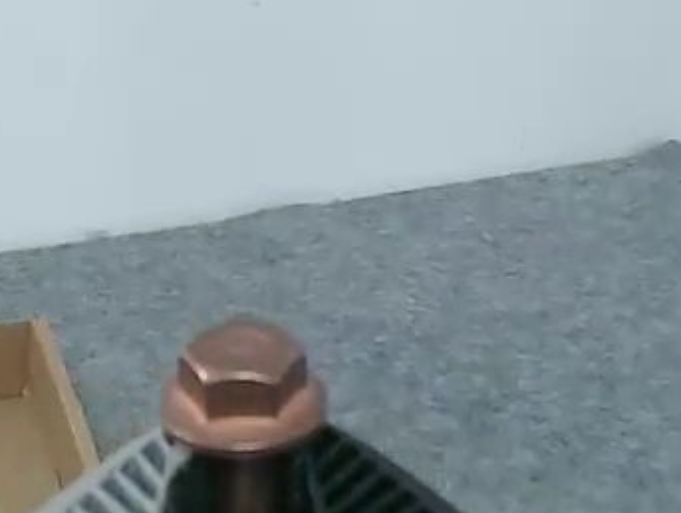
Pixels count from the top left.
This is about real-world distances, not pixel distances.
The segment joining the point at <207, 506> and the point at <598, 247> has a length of 53.0 centimeters.
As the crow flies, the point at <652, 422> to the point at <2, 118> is 38.9 centimeters.
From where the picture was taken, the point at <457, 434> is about 44.7 centimeters away.
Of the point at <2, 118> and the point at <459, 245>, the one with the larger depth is the point at <459, 245>.
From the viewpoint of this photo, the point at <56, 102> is 50.8 centimeters away.
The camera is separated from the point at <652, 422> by 47.2 centimeters.
